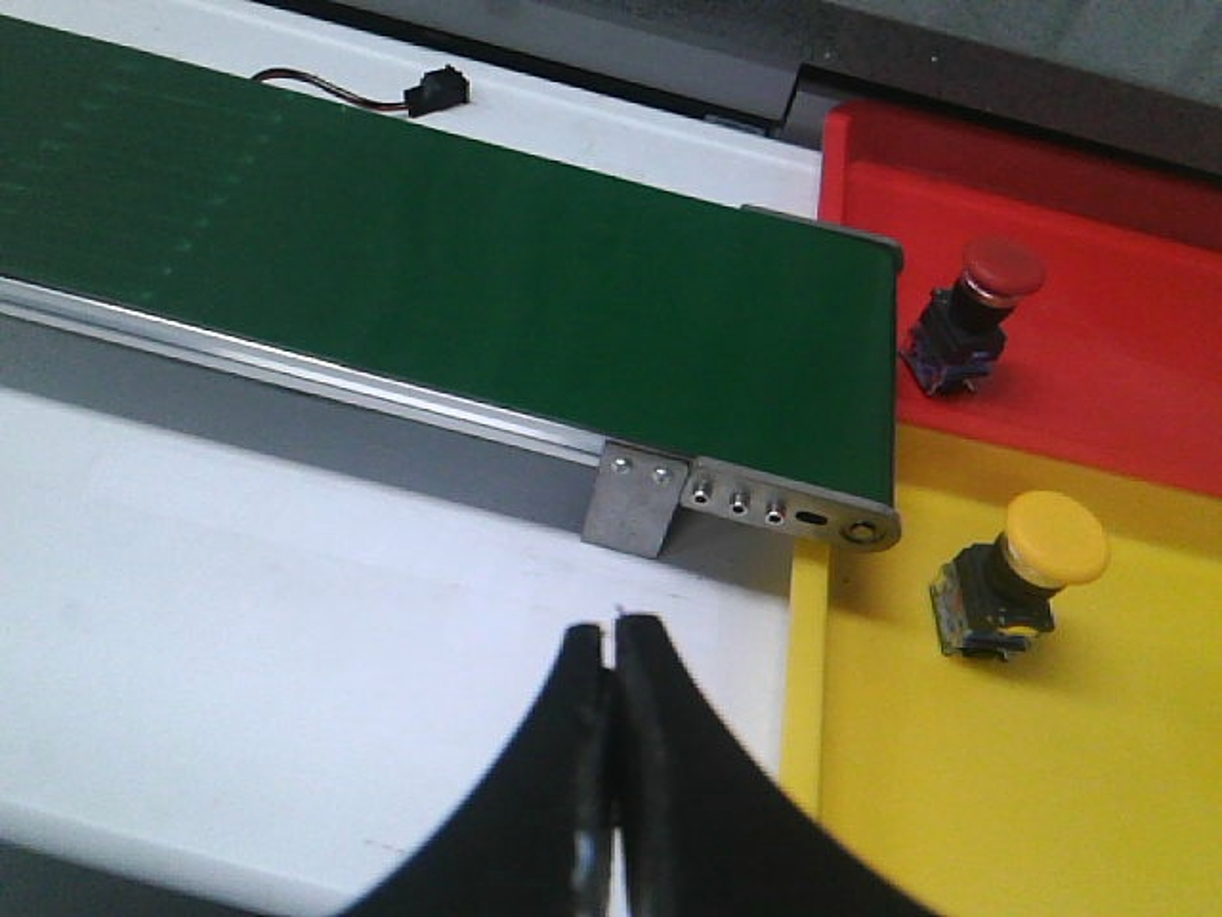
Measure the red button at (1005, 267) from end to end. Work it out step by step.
Physical span ≈ 3.5 cm
Endpoints: (965, 267), (1043, 267)
Apparent span = 1043 - 965 = 78 px
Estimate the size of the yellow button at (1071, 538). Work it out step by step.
Physical span ≈ 3.5 cm
Endpoints: (1007, 538), (1106, 538)
Apparent span = 1106 - 1007 = 99 px
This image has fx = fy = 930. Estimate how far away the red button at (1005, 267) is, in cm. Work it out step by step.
Distance = focal length × physical span / apparent span = 930 × 3.5 / 78 = 41.7 cm
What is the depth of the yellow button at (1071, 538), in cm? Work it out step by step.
Distance = focal length × physical span / apparent span = 930 × 3.5 / 99 = 32.9 cm
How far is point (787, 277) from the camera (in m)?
0.410
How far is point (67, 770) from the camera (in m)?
0.314
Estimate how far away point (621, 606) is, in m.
0.383
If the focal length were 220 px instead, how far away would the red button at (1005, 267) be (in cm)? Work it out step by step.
Distance = focal length × physical span / apparent span = 220 × 3.5 / 78 = 9.9 cm
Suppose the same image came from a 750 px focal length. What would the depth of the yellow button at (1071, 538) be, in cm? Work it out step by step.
Distance = focal length × physical span / apparent span = 750 × 3.5 / 99 = 26.5 cm
